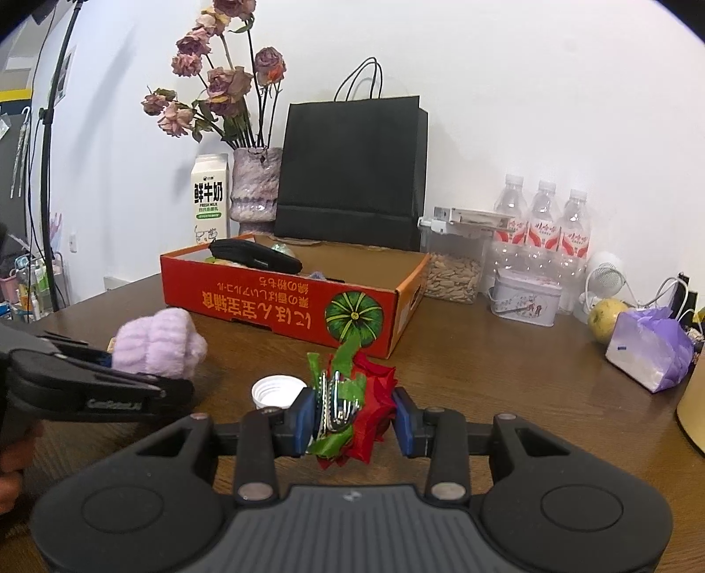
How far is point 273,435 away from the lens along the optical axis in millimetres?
89

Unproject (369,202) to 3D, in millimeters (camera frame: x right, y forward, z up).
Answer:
(25, 499, 184)

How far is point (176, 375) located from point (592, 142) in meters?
0.695

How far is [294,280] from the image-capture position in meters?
0.317

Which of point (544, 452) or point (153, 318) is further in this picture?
point (153, 318)

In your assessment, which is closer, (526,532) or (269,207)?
(526,532)

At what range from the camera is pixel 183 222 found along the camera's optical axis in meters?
0.804

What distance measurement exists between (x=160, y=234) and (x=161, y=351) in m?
0.866

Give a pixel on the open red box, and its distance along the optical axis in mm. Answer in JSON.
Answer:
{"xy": [287, 304], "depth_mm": 332}

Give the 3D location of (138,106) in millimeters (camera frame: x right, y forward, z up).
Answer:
(-720, 741, 706)

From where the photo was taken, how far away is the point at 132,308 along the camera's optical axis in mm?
391

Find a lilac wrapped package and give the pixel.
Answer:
[648,353]

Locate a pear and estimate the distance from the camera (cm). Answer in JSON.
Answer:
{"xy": [608, 320], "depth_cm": 35.5}

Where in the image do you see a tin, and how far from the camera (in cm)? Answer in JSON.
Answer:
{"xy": [525, 300], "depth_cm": 43.5}

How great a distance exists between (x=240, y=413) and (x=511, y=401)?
22.6 cm

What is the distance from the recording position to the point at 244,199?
1.840 ft

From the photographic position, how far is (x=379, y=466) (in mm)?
188

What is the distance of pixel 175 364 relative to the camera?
188mm

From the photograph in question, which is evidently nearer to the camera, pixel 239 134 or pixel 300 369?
pixel 300 369

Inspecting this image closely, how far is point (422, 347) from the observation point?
34.9 cm

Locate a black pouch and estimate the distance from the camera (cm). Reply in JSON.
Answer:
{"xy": [256, 258], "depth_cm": 39.4}

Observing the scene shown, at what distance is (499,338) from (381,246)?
235mm

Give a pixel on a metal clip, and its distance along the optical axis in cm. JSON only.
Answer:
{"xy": [336, 408], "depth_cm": 12.9}
